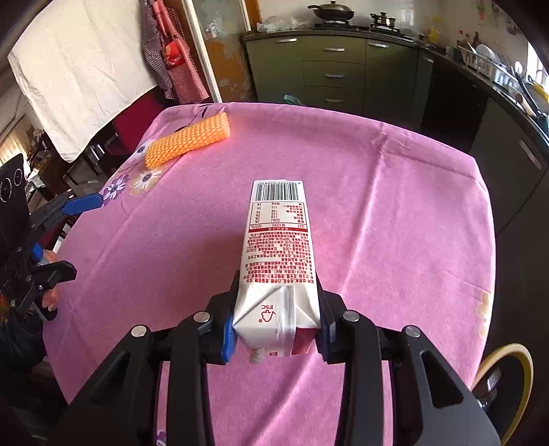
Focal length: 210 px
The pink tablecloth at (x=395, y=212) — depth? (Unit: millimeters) That's 184 mm.
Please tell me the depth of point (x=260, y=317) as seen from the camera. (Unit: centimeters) It's roughly 8.0 cm from the lens.
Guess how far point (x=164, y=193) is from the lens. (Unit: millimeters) It's 255 mm away.
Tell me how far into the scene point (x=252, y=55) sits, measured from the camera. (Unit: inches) Close to 48.0 in.
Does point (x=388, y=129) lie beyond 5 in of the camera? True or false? True.
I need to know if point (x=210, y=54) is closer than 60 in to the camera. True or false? True.
